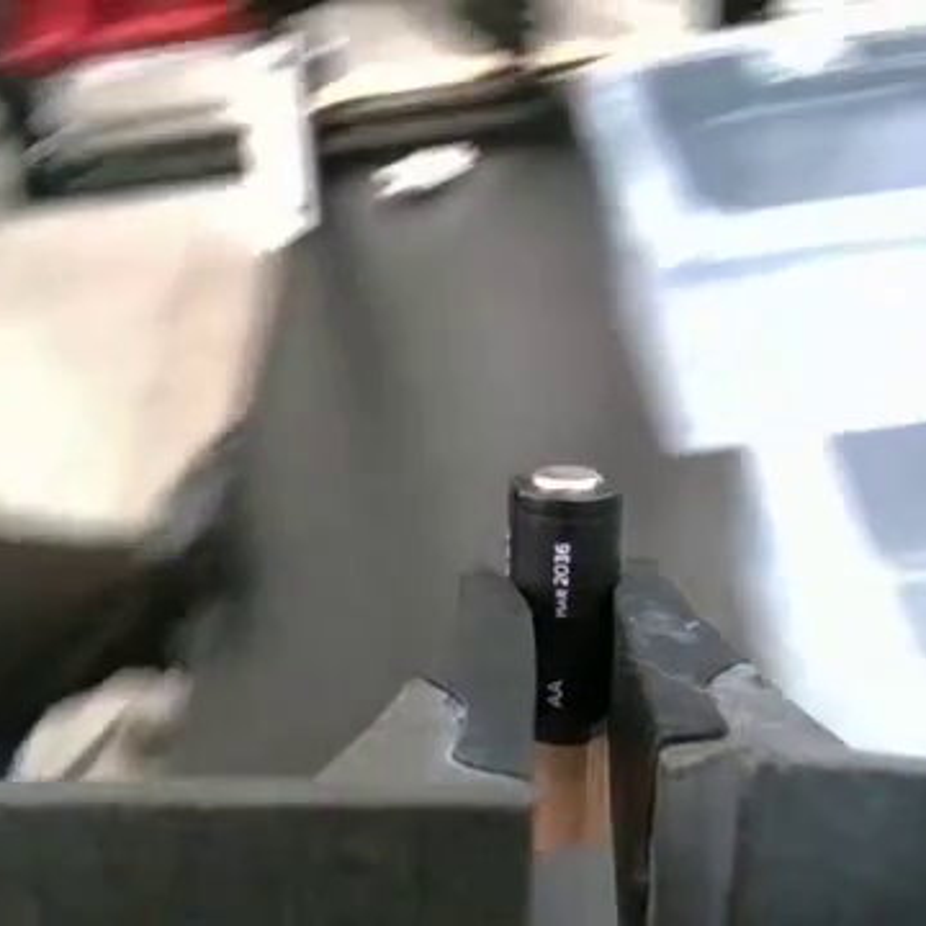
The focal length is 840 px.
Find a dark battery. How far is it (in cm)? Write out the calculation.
Position in the image: (567, 502)
Edges: (556, 741), (567, 466)
Span in the image = √((567 - 556)² + (741 - 466)²) = 275 px
Physical span ≈ 3.1 cm
Depth = focal length · physical span / span in the image = 840 · 3.1 / 275 = 9.5 cm
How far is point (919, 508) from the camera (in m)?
0.360
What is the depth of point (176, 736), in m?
0.374
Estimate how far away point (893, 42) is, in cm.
43.2
